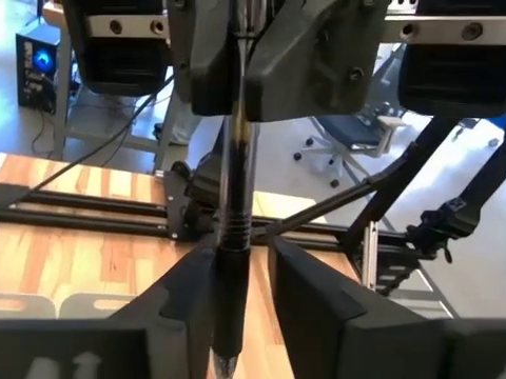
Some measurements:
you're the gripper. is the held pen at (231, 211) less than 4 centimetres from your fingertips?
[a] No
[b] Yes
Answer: b
